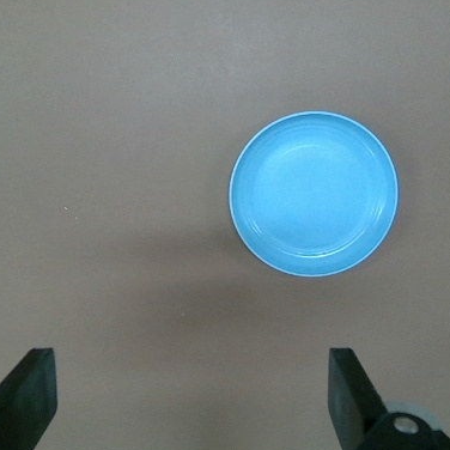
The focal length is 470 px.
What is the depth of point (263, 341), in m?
0.595
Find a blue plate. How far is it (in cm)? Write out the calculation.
Pixel: (312, 183)
Endpoints: (230, 193), (397, 193)
Size in the image = 397 - 230 = 167 px
Real size: about 19.6 cm
Depth = focal length * real size / size in the image = 470 * 19.6 / 167 = 55.2 cm
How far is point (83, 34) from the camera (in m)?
0.559
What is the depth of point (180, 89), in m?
0.562
